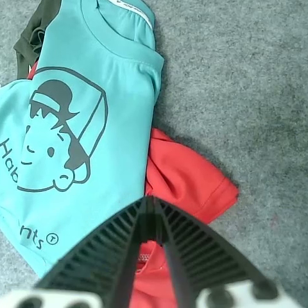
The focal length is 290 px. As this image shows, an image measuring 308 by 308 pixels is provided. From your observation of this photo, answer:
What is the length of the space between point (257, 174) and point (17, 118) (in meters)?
0.257

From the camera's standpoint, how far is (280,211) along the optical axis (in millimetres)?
266

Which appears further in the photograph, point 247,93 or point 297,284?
point 247,93

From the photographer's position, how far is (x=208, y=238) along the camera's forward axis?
101 mm

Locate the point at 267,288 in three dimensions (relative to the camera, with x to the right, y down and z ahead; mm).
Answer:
(30, 36, 76)

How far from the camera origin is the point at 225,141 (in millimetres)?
288

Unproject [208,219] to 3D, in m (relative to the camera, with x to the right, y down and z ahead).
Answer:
(0.051, 0.062, 0.268)

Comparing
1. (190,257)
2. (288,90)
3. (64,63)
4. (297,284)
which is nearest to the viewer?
(190,257)

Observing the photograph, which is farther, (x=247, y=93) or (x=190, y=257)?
(x=247, y=93)

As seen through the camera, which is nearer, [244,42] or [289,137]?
[289,137]

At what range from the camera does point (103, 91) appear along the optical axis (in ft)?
0.980

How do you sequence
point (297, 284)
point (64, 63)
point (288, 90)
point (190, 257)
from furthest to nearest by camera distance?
point (64, 63), point (288, 90), point (297, 284), point (190, 257)

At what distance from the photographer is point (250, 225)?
271 mm

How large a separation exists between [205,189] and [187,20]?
0.189m

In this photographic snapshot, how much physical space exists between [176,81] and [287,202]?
16.7 cm

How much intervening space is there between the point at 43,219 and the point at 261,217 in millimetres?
208

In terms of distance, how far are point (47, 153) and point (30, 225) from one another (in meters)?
0.071

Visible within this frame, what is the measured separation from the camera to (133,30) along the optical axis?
1.011 ft

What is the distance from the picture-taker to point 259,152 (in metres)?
0.279

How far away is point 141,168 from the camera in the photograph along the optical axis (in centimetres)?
26.0

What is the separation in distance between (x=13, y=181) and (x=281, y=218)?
0.274 meters

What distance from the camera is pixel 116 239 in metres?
0.104

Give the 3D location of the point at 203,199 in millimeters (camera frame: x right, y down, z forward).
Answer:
(44, 42, 259)
